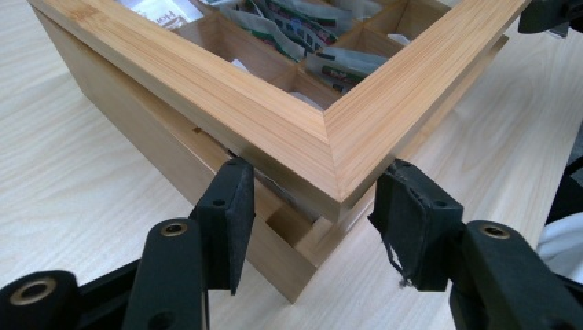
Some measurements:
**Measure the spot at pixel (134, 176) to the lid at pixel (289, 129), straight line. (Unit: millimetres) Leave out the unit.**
158

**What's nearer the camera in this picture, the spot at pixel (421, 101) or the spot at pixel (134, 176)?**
spot at pixel (421, 101)

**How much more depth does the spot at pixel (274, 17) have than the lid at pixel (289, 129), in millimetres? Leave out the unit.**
110

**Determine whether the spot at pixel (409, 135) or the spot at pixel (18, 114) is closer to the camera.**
spot at pixel (409, 135)

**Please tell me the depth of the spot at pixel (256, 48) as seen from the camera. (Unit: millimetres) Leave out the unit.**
184

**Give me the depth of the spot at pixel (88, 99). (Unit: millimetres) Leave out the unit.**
236

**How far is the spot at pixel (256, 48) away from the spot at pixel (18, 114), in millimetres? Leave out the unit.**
189

